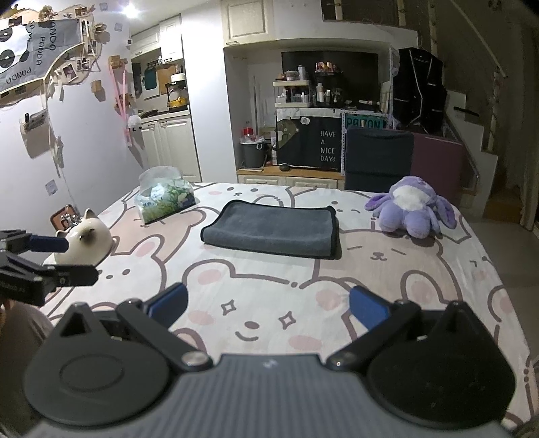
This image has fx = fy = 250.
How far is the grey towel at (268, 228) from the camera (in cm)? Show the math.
Real size: about 30.0 cm
Endpoints: (211, 224), (338, 233)
Apparent size = sqrt((338 - 211)^2 + (233 - 224)^2) = 127 px
Distance = focal length * real size / apparent size = 250 * 30.0 / 127 = 59.1 cm
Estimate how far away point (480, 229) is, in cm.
173.2
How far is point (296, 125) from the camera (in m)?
2.133
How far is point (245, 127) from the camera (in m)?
2.453
